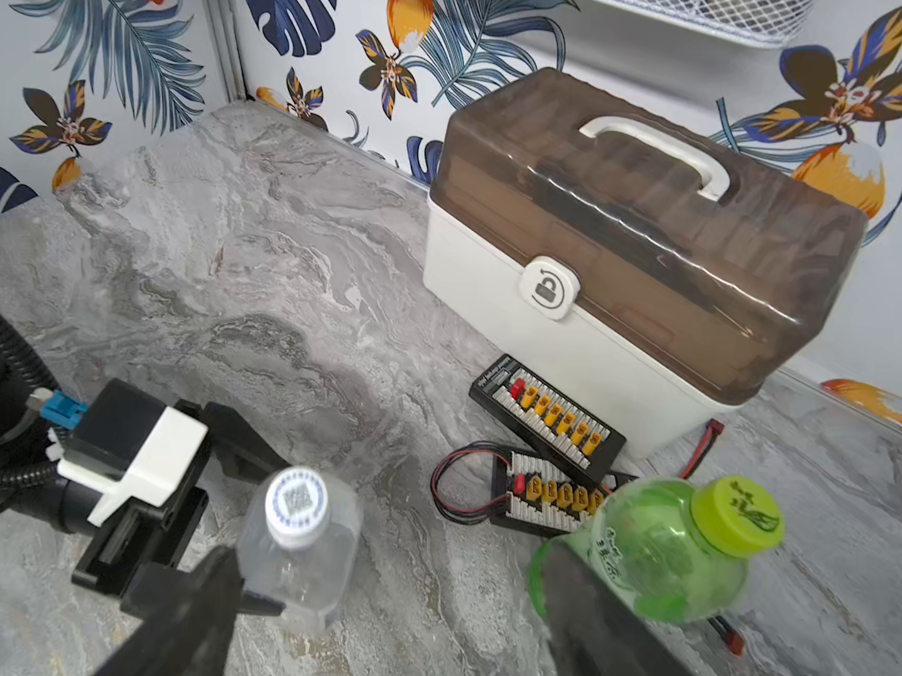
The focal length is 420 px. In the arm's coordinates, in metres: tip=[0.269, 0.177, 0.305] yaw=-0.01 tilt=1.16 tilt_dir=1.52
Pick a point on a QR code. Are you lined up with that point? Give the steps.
QR code: at (296, 495)
Going straight down, the gripper lands at: (359, 664)
Offset right in the picture: about -0.036 m
Offset up in the picture: about 0.046 m
Picture right, in the arm's axes = (cos(yaw), sin(yaw)) = (cos(-0.01), sin(-0.01)) = (1.000, -0.010)
Picture up, in the arm's axes = (-sin(yaw), cos(yaw)) = (0.010, 1.000)
Move = offset right * picture right + offset up * picture up = -0.036 * (1.000, -0.010) + 0.046 * (0.010, 1.000) = (-0.036, 0.046) m
Goal = tip + move = (0.269, 0.177) + (-0.036, 0.046) = (0.233, 0.223) m
Distance to move = sqrt((-0.036)^2 + 0.046^2) = 0.058 m
Lined up (within 0.02 m)? 0.058 >= 0.02, so no
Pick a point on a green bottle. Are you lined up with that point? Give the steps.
Green bottle: at (669, 539)
Going straight down, the gripper lands at: (359, 664)
Offset right in the picture: about 0.147 m
Offset up in the picture: about 0.038 m
Picture right, in the arm's axes = (cos(yaw), sin(yaw)) = (cos(-0.01), sin(-0.01)) = (1.000, -0.010)
Picture up, in the arm's axes = (-sin(yaw), cos(yaw)) = (0.010, 1.000)
Move = offset right * picture right + offset up * picture up = 0.147 * (1.000, -0.010) + 0.038 * (0.010, 1.000) = (0.147, 0.037) m
Goal = tip + move = (0.269, 0.177) + (0.147, 0.037) = (0.416, 0.214) m
Distance to move = sqrt(0.147^2 + 0.037^2) = 0.152 m
Lined up (within 0.02 m)? 0.152 >= 0.02, so no
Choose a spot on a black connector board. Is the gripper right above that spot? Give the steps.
Black connector board: at (547, 419)
Going straight down, the gripper lands at: (359, 664)
Offset right in the picture: about 0.174 m
Offset up in the picture: about 0.183 m
Picture right, in the arm's axes = (cos(yaw), sin(yaw)) = (cos(-0.01), sin(-0.01)) = (1.000, -0.010)
Picture up, in the arm's axes = (-sin(yaw), cos(yaw)) = (0.010, 1.000)
Move = offset right * picture right + offset up * picture up = 0.174 * (1.000, -0.010) + 0.183 * (0.010, 1.000) = (0.176, 0.181) m
Goal = tip + move = (0.269, 0.177) + (0.176, 0.181) = (0.445, 0.358) m
Distance to move = sqrt(0.176^2 + 0.181^2) = 0.252 m
Lined up (within 0.02 m)? 0.252 >= 0.02, so no
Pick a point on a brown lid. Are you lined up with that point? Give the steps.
Brown lid: at (715, 280)
Going straight down, the gripper lands at: (359, 664)
Offset right in the picture: about 0.228 m
Offset up in the picture: about 0.190 m
Picture right, in the arm's axes = (cos(yaw), sin(yaw)) = (cos(-0.01), sin(-0.01)) = (1.000, -0.010)
Picture up, in the arm's axes = (-sin(yaw), cos(yaw)) = (0.010, 1.000)
Move = offset right * picture right + offset up * picture up = 0.228 * (1.000, -0.010) + 0.190 * (0.010, 1.000) = (0.230, 0.188) m
Goal = tip + move = (0.269, 0.177) + (0.230, 0.188) = (0.499, 0.365) m
Distance to move = sqrt(0.230^2 + 0.188^2) = 0.297 m
Lined up (within 0.02 m)? 0.297 >= 0.02, so no
